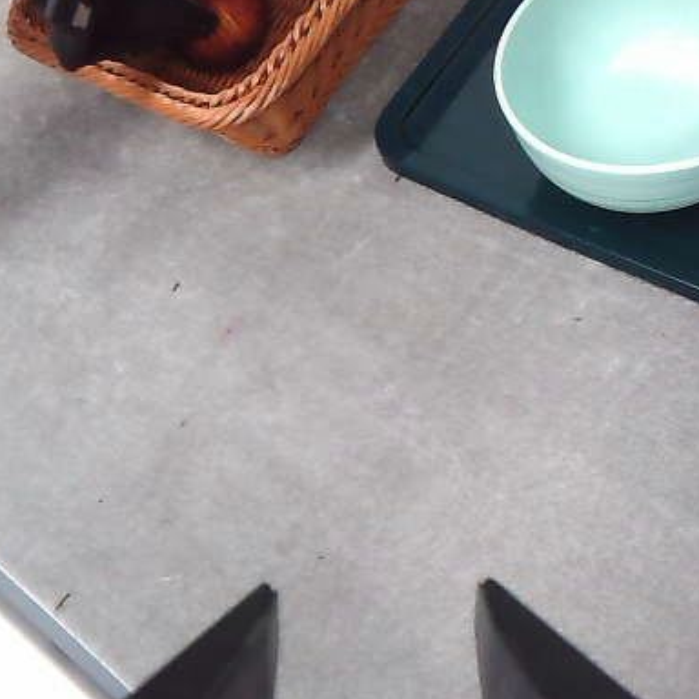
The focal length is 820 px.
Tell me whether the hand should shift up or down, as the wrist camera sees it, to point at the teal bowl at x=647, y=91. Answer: Up.
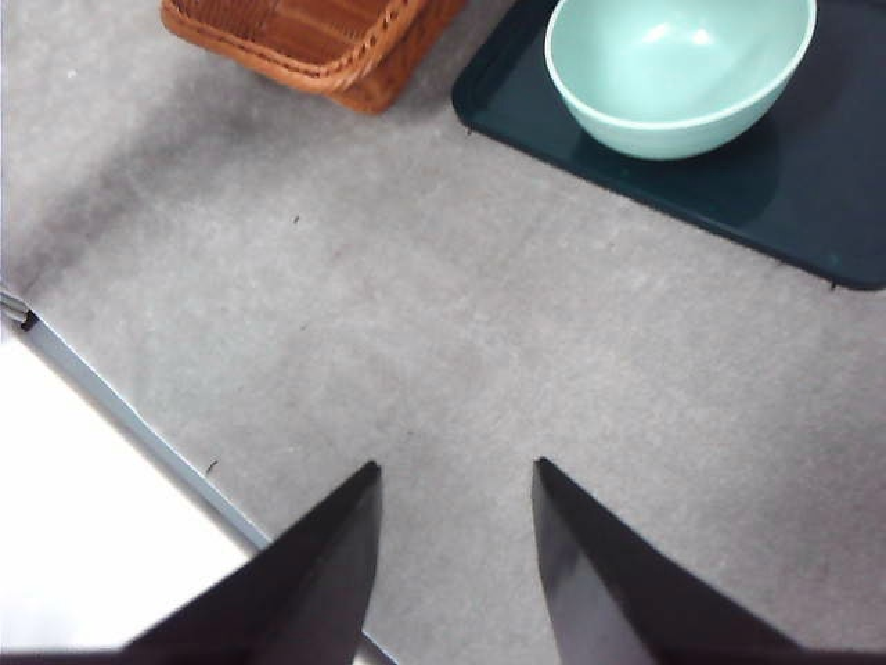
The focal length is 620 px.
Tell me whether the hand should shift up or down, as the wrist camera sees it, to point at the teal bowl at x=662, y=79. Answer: Up.
